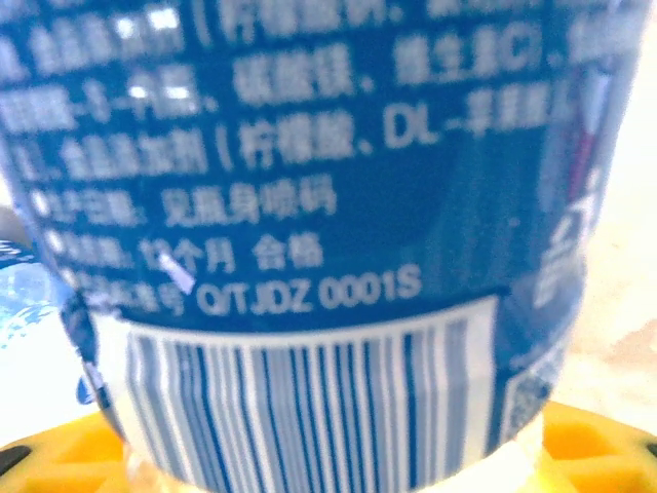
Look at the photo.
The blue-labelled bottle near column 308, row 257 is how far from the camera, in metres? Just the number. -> 0.049
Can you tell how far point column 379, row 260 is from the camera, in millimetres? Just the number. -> 49
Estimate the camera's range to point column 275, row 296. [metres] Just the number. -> 0.050
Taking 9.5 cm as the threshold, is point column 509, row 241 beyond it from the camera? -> No
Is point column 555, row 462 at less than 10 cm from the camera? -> Yes
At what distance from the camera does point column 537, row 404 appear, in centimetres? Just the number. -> 6.1
